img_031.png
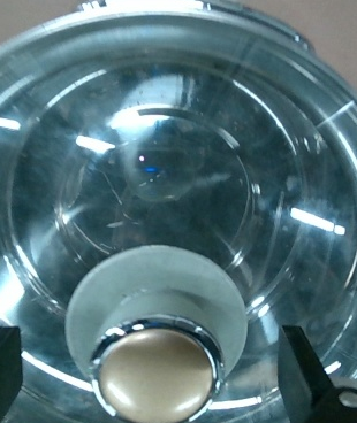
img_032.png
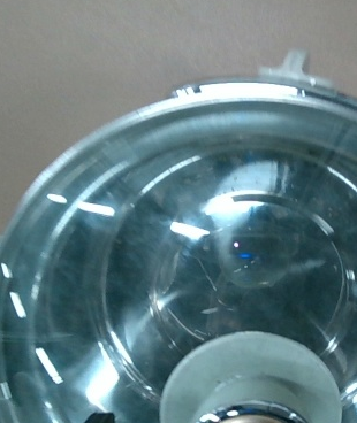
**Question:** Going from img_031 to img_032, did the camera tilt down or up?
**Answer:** Up

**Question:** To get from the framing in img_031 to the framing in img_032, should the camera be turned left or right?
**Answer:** Left

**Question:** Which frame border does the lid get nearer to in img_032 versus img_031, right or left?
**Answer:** Right

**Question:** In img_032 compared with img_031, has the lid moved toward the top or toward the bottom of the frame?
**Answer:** Toward the bottom

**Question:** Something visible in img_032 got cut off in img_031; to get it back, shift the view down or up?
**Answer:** Up

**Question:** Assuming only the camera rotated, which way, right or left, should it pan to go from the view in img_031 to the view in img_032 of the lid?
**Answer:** Left

